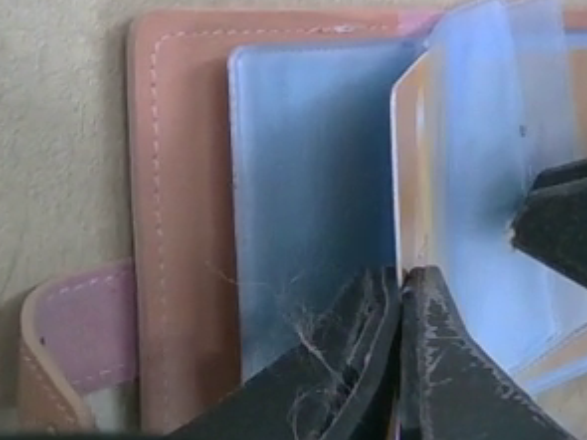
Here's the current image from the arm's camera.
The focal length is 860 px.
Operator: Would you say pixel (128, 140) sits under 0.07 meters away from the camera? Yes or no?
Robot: No
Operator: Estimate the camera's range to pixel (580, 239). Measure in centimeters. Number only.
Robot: 17.8
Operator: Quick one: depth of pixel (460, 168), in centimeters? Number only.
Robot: 19.1
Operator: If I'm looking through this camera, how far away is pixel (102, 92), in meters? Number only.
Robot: 0.144
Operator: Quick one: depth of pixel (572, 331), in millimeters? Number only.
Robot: 226
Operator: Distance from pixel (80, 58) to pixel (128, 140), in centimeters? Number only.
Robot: 1.6
